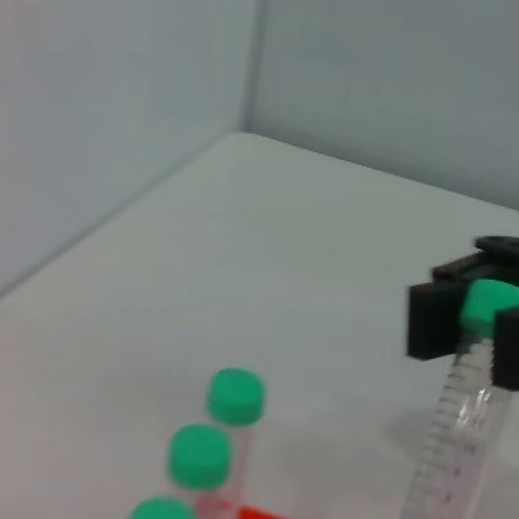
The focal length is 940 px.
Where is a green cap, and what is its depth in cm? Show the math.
Pixel: (236, 395)
Endpoints: (209, 393), (264, 402)
Size in the image = sqrt((264 - 209)**2 + (402 - 393)**2) = 56 px
Real size ~ 2.0 cm
Distance = focal length * real size / size in the image = 940 * 2.0 / 56 = 33.6 cm
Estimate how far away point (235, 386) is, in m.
0.340
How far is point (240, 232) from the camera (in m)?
0.692
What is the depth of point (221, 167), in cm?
78.7
